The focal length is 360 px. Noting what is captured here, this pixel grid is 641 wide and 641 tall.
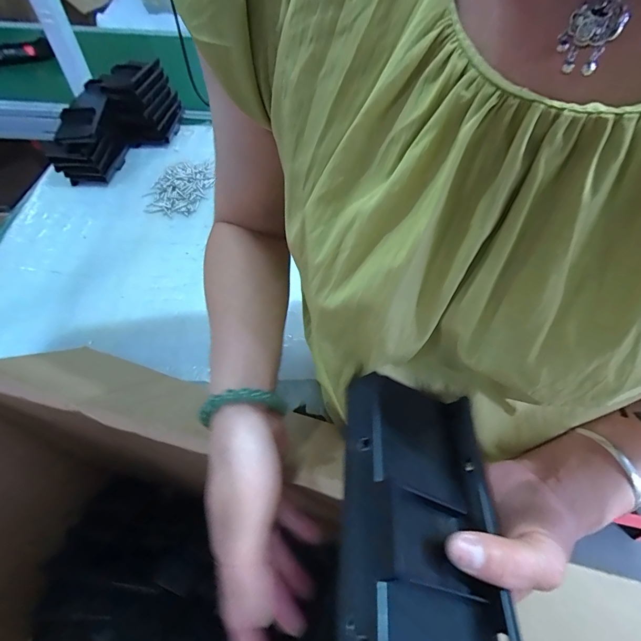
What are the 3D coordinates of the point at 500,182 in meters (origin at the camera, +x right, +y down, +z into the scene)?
(0.066, -0.051, 0.132)

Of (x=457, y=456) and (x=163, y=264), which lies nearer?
(x=457, y=456)

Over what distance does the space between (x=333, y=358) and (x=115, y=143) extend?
0.782 metres

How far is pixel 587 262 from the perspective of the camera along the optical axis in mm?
138

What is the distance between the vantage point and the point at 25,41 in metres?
1.076

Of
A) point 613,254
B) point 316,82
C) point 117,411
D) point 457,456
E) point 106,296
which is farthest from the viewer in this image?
point 106,296

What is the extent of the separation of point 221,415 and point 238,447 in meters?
0.027

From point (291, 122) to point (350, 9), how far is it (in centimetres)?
5.1

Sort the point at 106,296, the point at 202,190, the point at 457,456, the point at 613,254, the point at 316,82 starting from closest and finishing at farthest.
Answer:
the point at 613,254 → the point at 316,82 → the point at 457,456 → the point at 106,296 → the point at 202,190

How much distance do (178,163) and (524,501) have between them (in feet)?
2.791

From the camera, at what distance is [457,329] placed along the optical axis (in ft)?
0.592

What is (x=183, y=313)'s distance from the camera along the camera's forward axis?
54.5 centimetres

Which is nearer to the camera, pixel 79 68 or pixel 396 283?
pixel 396 283

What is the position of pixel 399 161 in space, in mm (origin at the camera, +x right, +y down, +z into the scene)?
(33, -67, 150)

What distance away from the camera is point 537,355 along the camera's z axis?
0.163m

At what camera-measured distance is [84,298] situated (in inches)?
21.88

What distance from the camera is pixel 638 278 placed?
126 mm

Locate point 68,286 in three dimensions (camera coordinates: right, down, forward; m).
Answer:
(-0.403, -0.055, 0.571)

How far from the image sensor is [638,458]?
224 millimetres

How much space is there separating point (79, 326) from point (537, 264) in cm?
58.6

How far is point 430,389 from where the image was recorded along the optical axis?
0.832 ft

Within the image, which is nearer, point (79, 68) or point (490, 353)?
point (490, 353)

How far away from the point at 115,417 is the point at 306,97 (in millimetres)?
297
